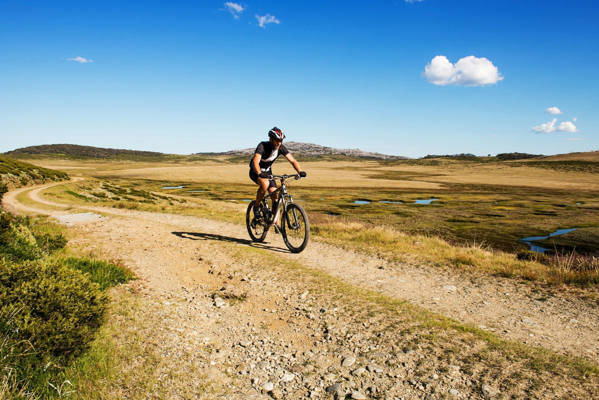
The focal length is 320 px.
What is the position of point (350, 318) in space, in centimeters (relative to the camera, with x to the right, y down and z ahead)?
(84, 197, 537)

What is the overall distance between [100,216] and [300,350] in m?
15.2

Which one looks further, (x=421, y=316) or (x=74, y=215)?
(x=74, y=215)

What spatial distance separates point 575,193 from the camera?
60.3 m

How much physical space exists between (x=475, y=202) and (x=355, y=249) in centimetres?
4143

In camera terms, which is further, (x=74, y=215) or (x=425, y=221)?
(x=425, y=221)

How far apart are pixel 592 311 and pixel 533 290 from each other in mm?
1198

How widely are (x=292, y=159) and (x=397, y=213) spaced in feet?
87.8

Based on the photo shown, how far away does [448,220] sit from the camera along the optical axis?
30297 mm

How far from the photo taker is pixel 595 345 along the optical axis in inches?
187

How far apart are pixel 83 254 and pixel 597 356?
10.8m

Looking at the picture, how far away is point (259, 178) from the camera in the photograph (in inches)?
393

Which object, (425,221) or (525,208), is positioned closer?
(425,221)

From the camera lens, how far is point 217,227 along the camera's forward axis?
14.6m

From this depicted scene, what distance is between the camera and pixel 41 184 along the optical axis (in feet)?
137

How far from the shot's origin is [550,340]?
4.92 m

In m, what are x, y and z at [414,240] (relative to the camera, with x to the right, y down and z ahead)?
(4.62, 1.63, 12.97)

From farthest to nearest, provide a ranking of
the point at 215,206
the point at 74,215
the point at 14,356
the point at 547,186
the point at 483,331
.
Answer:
the point at 547,186 → the point at 215,206 → the point at 74,215 → the point at 483,331 → the point at 14,356

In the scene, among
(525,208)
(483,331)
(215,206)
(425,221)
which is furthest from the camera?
(525,208)

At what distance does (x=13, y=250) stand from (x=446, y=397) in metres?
8.49

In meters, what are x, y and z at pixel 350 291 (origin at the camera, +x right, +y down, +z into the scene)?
(1.05, 1.87, 6.64)

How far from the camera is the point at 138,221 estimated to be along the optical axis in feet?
47.2

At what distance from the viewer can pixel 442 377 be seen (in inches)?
149
